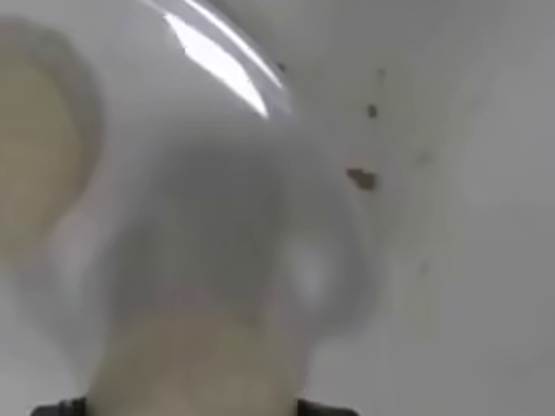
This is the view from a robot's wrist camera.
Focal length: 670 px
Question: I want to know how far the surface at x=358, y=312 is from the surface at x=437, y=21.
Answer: 13.3 cm

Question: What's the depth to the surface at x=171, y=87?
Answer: 25.9 cm

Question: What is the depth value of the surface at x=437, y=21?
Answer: 31.4 cm

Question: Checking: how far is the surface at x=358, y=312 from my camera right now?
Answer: 27.7 cm

